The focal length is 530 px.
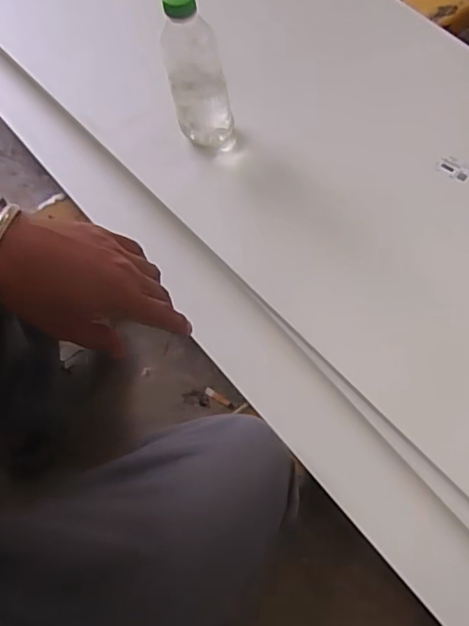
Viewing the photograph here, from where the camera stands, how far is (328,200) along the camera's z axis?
80.1cm

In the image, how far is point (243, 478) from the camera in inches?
22.41

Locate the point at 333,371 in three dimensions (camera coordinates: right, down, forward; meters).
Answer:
(0.135, 0.078, 0.688)

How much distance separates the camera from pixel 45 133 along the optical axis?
38.76 inches

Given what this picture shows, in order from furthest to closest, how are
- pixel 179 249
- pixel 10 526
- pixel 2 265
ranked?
pixel 179 249 → pixel 10 526 → pixel 2 265

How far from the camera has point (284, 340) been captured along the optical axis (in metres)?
0.710

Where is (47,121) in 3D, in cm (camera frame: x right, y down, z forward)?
(-30.5, -32.2, 98.2)

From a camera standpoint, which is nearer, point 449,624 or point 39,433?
point 449,624

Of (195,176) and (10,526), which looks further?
(195,176)

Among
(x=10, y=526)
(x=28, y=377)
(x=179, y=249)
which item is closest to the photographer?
(x=10, y=526)

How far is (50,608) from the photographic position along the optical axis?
0.480 m

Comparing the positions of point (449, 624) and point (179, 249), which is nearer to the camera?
point (449, 624)

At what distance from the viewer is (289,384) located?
699 millimetres

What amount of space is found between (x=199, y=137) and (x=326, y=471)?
532 millimetres

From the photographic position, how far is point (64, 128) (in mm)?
963

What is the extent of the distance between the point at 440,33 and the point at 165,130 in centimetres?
54.0

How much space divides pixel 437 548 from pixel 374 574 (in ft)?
0.408

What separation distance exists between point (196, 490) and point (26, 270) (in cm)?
28.5

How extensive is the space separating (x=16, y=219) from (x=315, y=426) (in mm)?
437

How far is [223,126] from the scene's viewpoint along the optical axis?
0.855 m

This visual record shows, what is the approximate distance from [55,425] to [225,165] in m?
0.451

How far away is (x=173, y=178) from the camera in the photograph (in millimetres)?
851

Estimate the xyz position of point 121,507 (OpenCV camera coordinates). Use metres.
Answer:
(-0.105, 0.191, 0.540)
